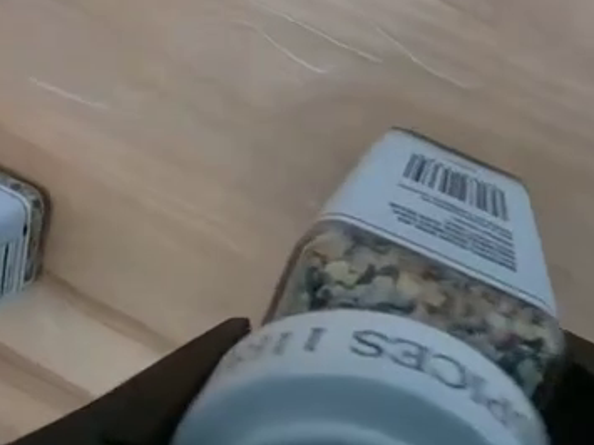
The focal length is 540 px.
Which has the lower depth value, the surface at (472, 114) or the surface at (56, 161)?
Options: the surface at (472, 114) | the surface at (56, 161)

the surface at (472, 114)

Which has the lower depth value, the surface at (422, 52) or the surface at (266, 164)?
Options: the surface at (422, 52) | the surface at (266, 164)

the surface at (422, 52)

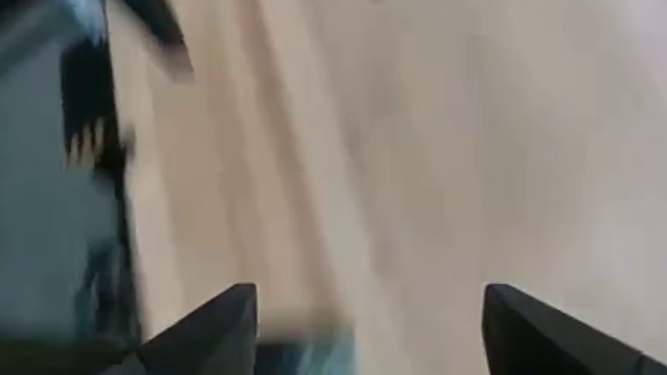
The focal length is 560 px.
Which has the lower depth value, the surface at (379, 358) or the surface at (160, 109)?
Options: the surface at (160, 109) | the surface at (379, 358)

the surface at (379, 358)

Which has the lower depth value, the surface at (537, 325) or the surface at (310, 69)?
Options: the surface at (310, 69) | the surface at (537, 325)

the surface at (537, 325)

